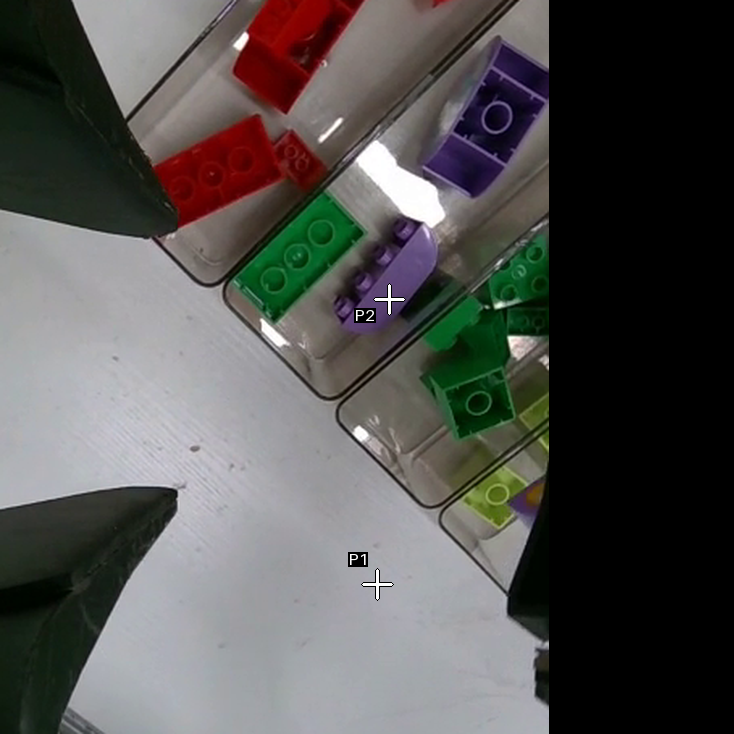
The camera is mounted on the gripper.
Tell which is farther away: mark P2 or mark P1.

mark P1

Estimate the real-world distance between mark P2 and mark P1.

19.3 centimetres

